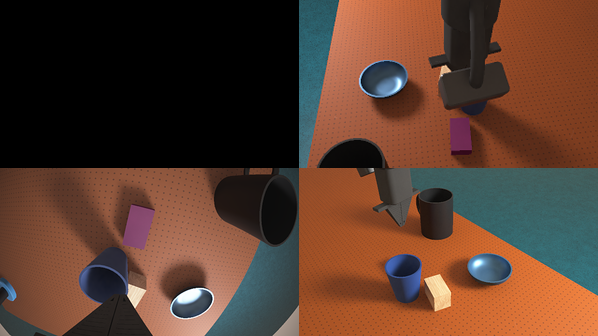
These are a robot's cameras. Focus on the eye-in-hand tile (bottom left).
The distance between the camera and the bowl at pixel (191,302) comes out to 11.2 inches.
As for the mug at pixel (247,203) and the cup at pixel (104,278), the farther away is the cup.
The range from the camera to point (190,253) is 9.3 inches.
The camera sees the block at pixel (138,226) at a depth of 7.7 inches.
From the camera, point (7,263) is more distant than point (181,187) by 2.0 inches.
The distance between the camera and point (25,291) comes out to 11.0 inches.
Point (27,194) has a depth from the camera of 6.8 inches.
